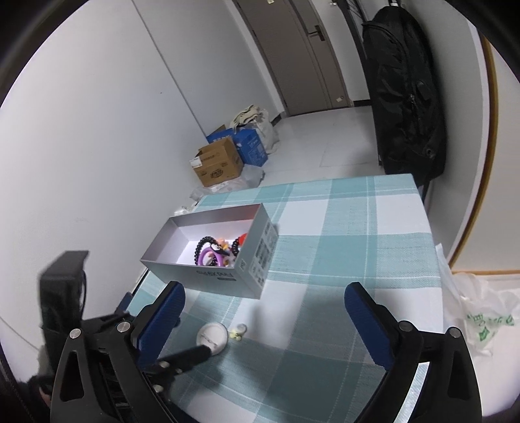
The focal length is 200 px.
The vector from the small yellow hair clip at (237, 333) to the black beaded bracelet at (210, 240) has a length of 13.8 cm.
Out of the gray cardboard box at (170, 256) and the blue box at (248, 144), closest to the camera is the gray cardboard box.
